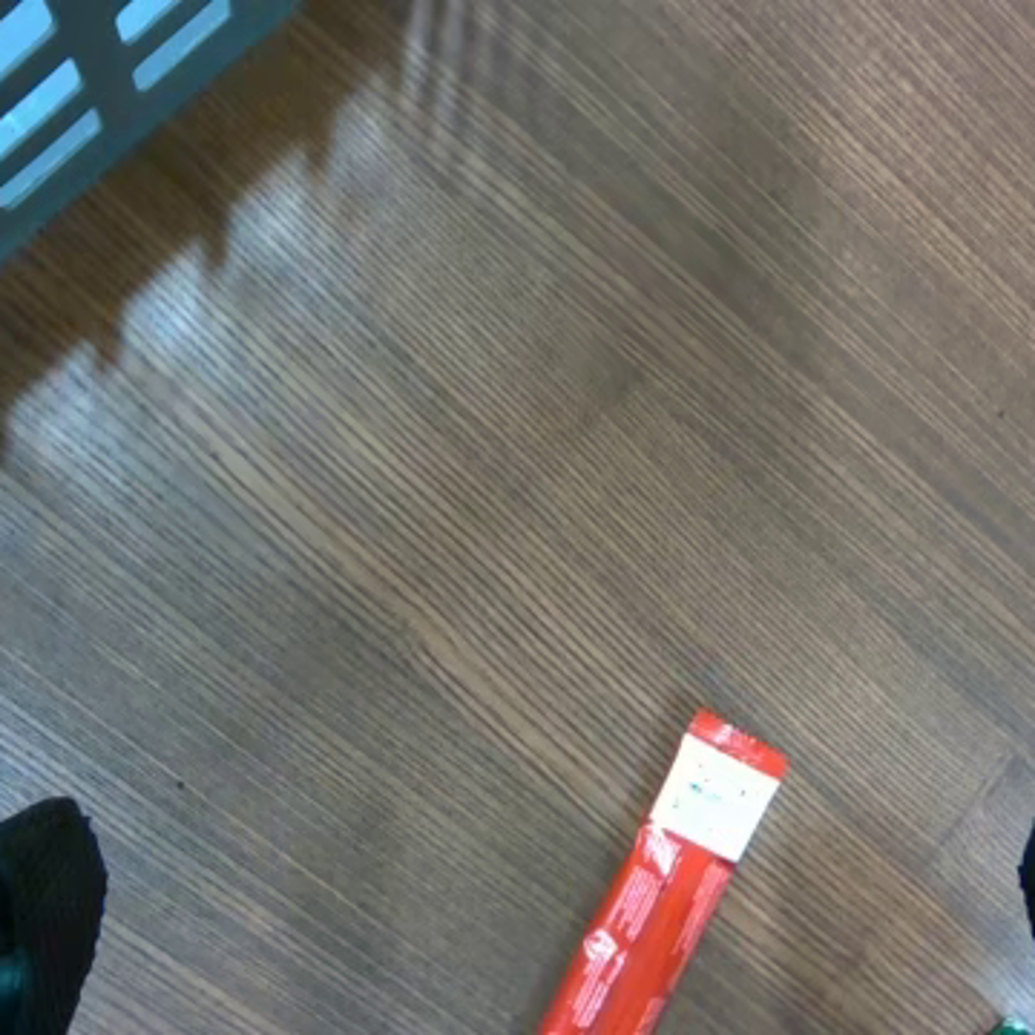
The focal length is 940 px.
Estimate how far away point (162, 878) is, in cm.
23.1
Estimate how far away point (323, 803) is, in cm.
23.9
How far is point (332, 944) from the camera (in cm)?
23.8
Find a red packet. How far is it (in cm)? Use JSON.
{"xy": [723, 780], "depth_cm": 25.5}
